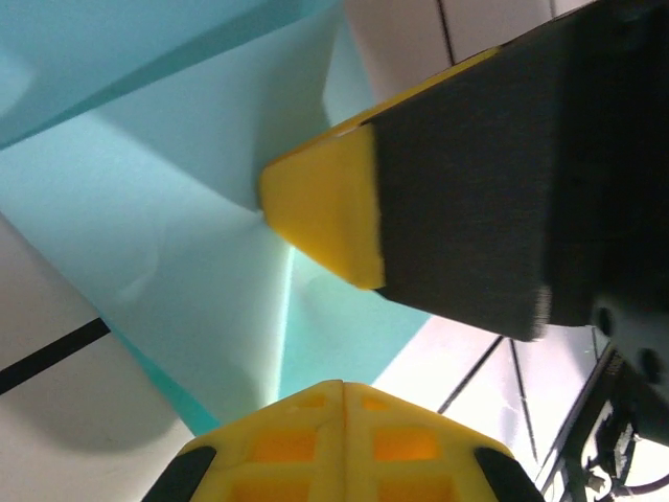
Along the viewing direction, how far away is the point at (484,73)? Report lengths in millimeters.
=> 68 millimeters
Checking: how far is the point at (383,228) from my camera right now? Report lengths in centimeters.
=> 8.0 centimeters
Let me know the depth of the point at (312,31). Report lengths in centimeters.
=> 11.5 centimeters
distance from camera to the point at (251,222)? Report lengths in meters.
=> 0.106 meters
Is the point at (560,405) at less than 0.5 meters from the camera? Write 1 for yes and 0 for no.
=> 1
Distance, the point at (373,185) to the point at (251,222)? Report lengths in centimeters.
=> 4.1 centimeters
